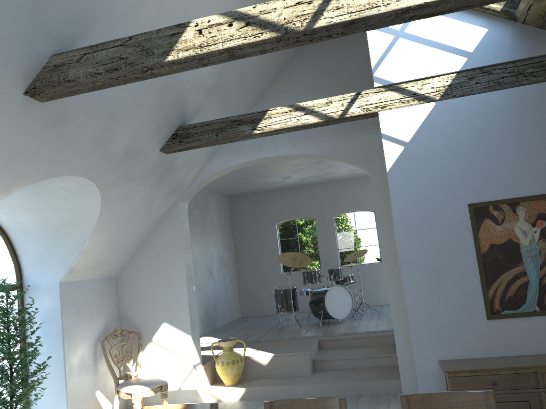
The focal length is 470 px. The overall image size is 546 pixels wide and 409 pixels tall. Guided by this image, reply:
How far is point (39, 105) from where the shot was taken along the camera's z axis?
341 cm

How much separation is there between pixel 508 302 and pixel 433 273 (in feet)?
2.20

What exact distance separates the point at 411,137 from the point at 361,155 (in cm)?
138

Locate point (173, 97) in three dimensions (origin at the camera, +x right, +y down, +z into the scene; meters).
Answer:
(-0.99, -1.05, 4.66)

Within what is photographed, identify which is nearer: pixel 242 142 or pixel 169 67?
pixel 169 67

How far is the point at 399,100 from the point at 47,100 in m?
3.09

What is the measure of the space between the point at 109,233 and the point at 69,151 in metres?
1.72

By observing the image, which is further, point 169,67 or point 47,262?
point 47,262

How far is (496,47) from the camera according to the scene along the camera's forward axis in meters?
4.39

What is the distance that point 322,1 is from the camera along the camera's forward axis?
2.77m

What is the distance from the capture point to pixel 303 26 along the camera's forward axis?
2788 millimetres

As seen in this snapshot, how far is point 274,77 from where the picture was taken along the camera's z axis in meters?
6.17

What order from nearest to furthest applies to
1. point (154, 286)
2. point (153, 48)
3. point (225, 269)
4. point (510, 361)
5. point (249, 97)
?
1. point (153, 48)
2. point (510, 361)
3. point (249, 97)
4. point (154, 286)
5. point (225, 269)

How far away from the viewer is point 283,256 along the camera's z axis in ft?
28.3

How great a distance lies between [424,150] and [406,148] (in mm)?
167

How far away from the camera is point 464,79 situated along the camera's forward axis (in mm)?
4446

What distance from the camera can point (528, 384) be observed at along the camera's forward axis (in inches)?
149

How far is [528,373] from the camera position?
3803 millimetres

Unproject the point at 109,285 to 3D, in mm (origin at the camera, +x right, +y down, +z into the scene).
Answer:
(-2185, 1087, 6322)

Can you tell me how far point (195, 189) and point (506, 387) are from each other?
4327 millimetres

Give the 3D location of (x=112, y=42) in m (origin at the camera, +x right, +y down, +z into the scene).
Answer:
(-1.05, -1.06, 3.09)

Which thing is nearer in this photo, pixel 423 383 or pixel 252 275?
pixel 423 383

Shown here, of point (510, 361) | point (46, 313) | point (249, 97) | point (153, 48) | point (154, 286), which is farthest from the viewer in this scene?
point (154, 286)
